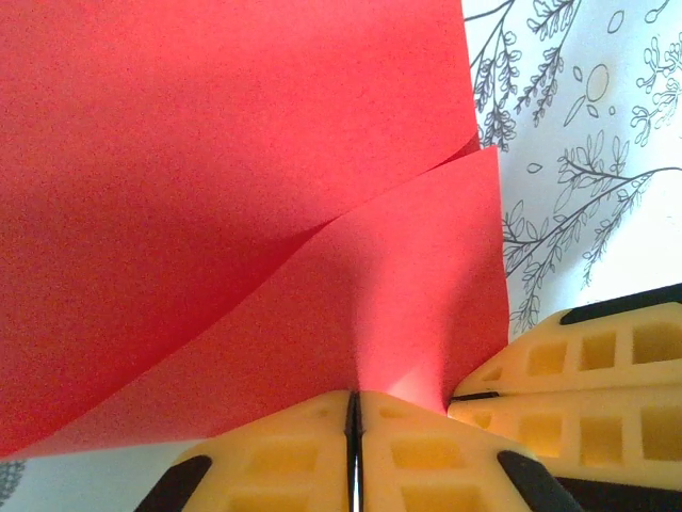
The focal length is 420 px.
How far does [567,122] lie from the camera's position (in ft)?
0.336

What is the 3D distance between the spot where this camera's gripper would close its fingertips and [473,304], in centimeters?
3.8

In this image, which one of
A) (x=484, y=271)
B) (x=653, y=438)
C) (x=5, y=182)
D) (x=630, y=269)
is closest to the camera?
(x=5, y=182)

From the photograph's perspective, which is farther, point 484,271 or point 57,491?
point 484,271

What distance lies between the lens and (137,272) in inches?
2.35

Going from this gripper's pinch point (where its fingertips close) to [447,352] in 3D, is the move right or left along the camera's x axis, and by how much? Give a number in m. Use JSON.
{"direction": "right", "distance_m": 0.024}

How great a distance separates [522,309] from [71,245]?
11.0 centimetres

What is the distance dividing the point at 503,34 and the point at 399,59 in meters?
0.028

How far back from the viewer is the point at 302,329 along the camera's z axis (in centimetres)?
7.8

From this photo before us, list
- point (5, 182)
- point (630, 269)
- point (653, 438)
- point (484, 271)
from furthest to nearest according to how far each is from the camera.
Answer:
point (630, 269), point (484, 271), point (653, 438), point (5, 182)

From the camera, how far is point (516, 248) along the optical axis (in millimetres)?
108

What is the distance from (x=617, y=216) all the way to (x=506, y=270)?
5.2 cm

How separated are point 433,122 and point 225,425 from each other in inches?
2.70

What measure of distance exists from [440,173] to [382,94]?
21mm

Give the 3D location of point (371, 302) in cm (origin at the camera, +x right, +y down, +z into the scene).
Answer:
(0.5, 0.9, 8.4)

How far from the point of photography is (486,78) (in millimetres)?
84

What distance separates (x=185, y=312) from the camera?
65 millimetres

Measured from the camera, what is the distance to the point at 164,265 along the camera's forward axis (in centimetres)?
6.1

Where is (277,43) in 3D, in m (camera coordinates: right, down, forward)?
(-0.010, -0.031, 0.060)

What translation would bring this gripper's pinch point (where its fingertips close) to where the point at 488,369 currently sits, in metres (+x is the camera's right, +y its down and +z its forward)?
(0.036, -0.004, 0.016)

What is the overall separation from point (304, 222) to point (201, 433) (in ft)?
0.138

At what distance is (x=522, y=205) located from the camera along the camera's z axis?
104 mm

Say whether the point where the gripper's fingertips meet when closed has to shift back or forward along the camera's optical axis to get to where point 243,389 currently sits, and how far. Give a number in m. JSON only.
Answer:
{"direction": "back", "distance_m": 0.018}

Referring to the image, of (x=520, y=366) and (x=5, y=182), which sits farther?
(x=520, y=366)

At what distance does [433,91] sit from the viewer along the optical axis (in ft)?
0.252

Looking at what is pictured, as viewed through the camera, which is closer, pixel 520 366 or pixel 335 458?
pixel 335 458

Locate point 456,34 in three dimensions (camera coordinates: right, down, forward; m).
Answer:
(0.021, -0.041, 0.076)
